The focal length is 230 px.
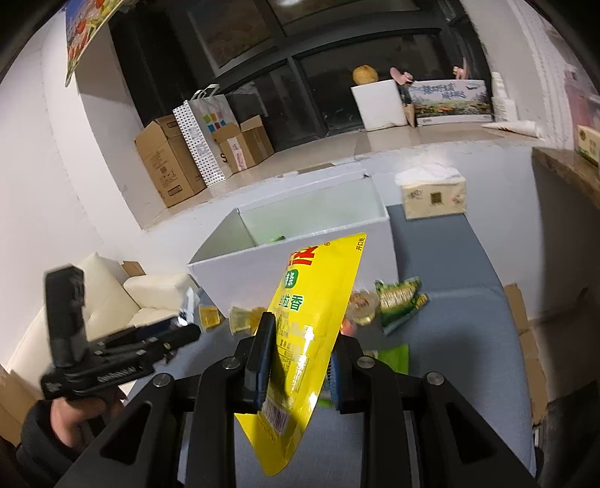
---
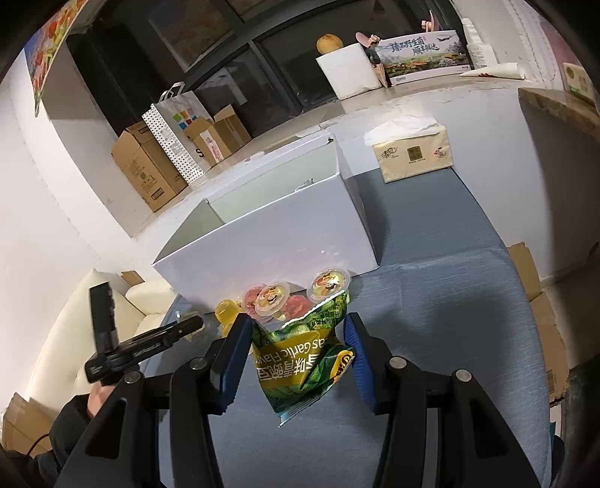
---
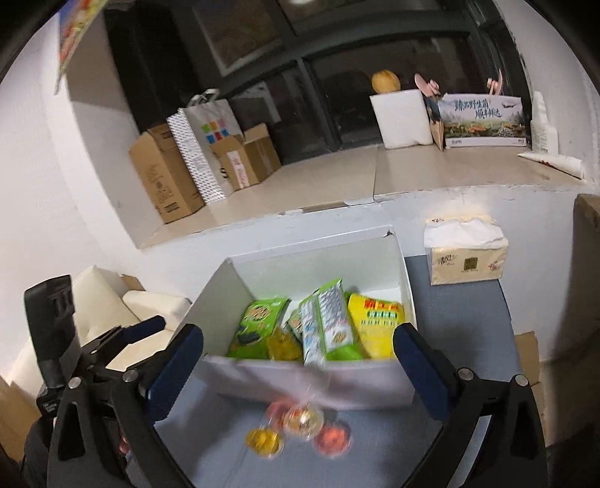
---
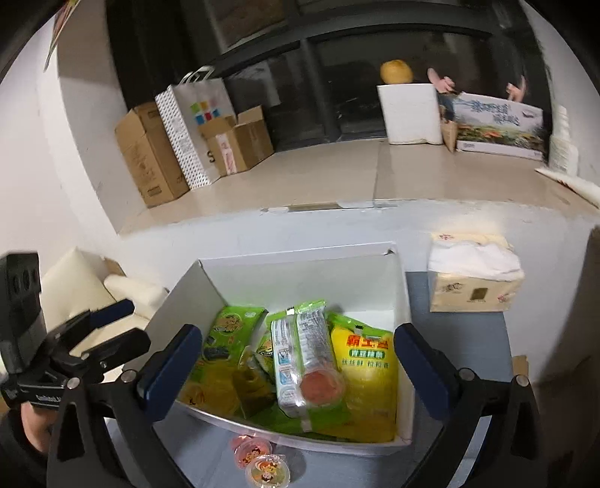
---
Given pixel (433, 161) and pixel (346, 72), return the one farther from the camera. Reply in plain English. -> Of pixel (433, 161) and pixel (346, 72), the one with the larger depth is pixel (346, 72).
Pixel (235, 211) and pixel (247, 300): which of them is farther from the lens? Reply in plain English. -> Out of pixel (235, 211) and pixel (247, 300), the one further from the camera is pixel (235, 211).
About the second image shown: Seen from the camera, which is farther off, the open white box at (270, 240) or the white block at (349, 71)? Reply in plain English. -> Depth comparison of the open white box at (270, 240) and the white block at (349, 71): the farther is the white block.
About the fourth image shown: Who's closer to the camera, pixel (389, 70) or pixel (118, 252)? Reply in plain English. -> Depth-wise, of pixel (389, 70) and pixel (118, 252), the nearer is pixel (389, 70).
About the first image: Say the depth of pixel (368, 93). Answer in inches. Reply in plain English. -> The camera depth at pixel (368, 93) is 24.3 in.
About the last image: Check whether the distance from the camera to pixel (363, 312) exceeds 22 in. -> No.
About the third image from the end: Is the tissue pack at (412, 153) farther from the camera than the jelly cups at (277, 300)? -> Yes.
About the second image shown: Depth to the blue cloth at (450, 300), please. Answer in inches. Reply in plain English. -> Looking through the camera, the blue cloth at (450, 300) is about 6.8 in away.
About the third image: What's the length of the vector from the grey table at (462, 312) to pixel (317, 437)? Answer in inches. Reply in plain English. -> The grey table at (462, 312) and pixel (317, 437) are 10.1 in apart.
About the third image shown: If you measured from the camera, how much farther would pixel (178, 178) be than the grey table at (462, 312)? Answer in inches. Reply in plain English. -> Behind the grey table at (462, 312), at a greater camera distance, sits pixel (178, 178), by 18.9 in.
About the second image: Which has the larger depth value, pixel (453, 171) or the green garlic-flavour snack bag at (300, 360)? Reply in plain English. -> Checking pixel (453, 171) against the green garlic-flavour snack bag at (300, 360), the farther from the camera turns out to be pixel (453, 171).
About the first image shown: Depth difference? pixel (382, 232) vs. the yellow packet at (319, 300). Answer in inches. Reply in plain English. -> The depth gap between the yellow packet at (319, 300) and the farther pixel (382, 232) is 5.4 in.
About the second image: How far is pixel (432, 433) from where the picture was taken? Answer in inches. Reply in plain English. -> Seen from the camera, pixel (432, 433) lies at a depth of 4.2 in.
